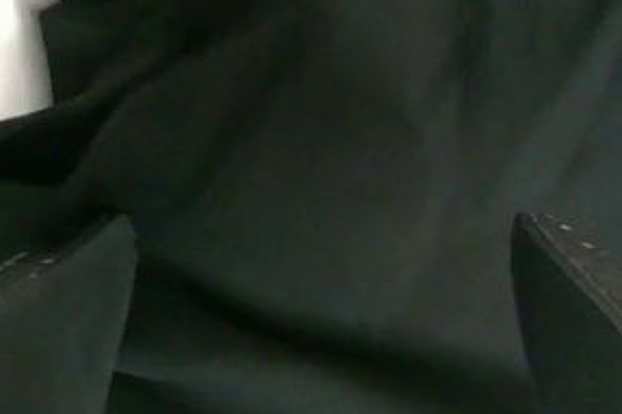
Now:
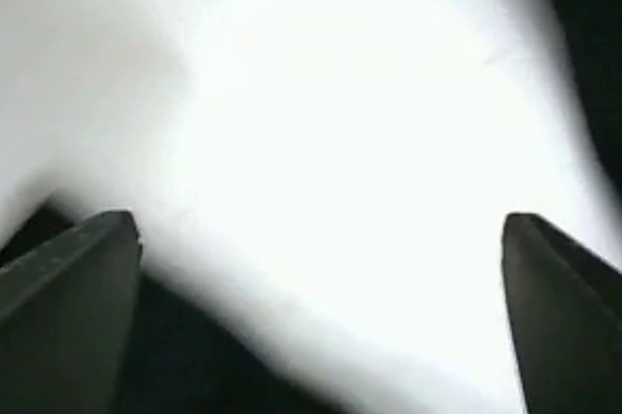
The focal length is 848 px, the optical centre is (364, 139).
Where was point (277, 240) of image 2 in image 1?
out of view
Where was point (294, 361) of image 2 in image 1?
out of view
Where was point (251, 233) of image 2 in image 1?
out of view
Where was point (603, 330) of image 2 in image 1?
on the gripper
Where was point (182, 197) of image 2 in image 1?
out of view
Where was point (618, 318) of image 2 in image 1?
on the gripper
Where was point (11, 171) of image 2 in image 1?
out of view
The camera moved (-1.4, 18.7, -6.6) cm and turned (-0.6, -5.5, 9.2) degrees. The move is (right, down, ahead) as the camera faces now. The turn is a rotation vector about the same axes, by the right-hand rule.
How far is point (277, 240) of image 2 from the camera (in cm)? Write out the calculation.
Match in image 1: out of view, so can't triangulate
Depth by eye ≈ 26.2 cm
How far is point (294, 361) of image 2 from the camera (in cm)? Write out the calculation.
Match in image 1: out of view, so can't triangulate
Depth by eye ≈ 27.3 cm
